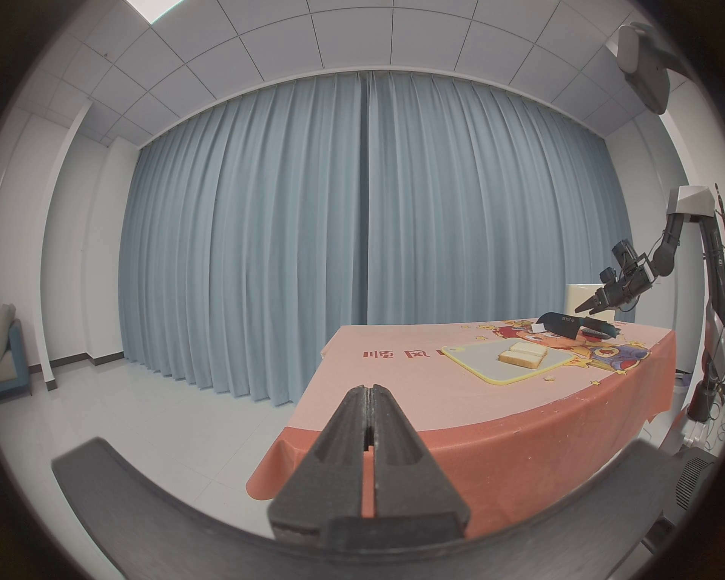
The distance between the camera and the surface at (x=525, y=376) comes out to 246 mm.
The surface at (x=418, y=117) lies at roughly 1193 mm from the camera.
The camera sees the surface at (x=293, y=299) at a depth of 1257 mm.
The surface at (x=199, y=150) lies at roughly 1289 mm from the camera.
